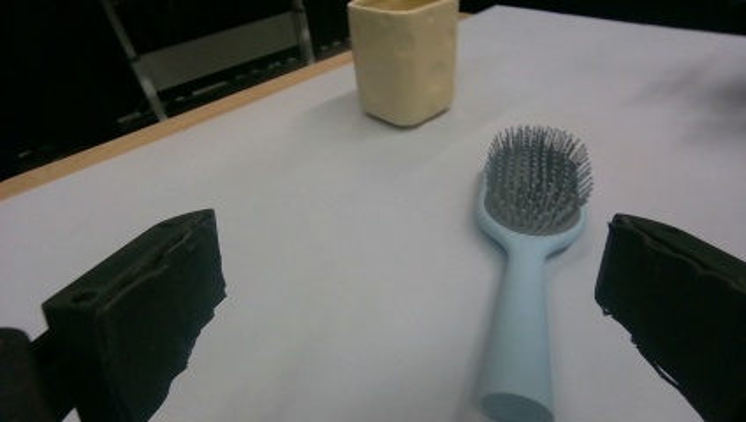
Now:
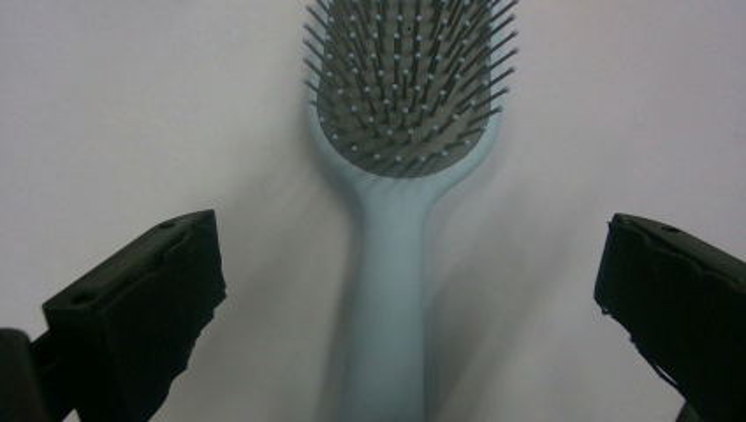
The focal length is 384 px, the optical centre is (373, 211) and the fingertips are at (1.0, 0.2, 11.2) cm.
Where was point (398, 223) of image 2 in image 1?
[529, 256]
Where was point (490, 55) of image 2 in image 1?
[577, 181]
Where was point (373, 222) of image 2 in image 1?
[514, 257]
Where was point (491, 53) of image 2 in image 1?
[578, 181]
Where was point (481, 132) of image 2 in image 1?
[576, 218]
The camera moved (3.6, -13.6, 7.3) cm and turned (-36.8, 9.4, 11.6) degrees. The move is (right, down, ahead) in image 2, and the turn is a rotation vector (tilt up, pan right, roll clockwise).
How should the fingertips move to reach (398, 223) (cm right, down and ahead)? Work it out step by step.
Match in image 1: (529, 256)
Lens distortion: small
Without the rotation = (529, 256) rotated by (36.8, -9.4, -11.6) degrees = (457, -38)
Shift in y = -38 - 223 = -261 px
Pixels from centre = -38 - 211 = -249 px
Depth = (focal length × move down - pixels from centre × move ahead) / shift = (384 × (-13.6) - (-249) × 7.3) / (-261) = (-5222.4 - (-1817.7)) / (-261) = -3404.7 / (-261) = 13.0 cm
Right of the camera = (x - centre x) × depth / focal length = (398 - 373) × 13.0 / 384 = 0.8 cm
Down from the camera = (y - centre y) × depth / focal length = (223 - 211) × 13.0 / 384 = 0.4 cm
Offset = (right, down, depth) - fingertips = (0.8, 0.4, 13.0) - (1.0, 0.2, 11.2) = (-0.2, 0.2, 1.8) cm
Between the fingers? no
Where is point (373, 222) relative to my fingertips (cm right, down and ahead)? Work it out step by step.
Match in image 1: (514, 257)
Lens distortion: small
Without the rotation = (514, 257) rotated by (36.8, -9.4, -11.6) degrees = (441, -34)
Shift in y = -34 - 222 = -256 px
Pixels from centre = -34 - 211 = -245 px
Depth = (focal length × move down - pixels from centre × move ahead) / shift = (384 × (-13.6) - (-245) × 7.3) / (-256) = (-5222.4 - (-1788.5)) / (-256) = -3433.9 / (-256) = 13.4 cm
Right of the camera = (x - centre x) × depth / focal length = (373 - 373) × 13.4 / 384 = 0.0 cm
Down from the camera = (y - centre y) × depth / focal length = (222 - 211) × 13.4 / 384 = 0.4 cm
Offset = (right, down, depth) - fingertips = (0.0, 0.4, 13.4) - (1.0, 0.2, 11.2) = (-1.0, 0.2, 2.2) cm
Between the fingers? no
